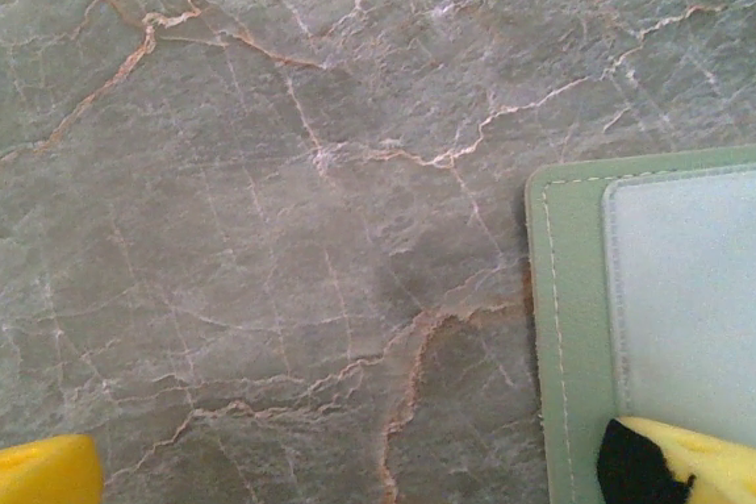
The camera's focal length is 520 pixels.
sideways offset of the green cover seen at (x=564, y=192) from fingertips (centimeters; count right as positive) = 4.3
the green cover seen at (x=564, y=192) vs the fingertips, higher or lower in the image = higher
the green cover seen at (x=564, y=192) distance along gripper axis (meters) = 0.029
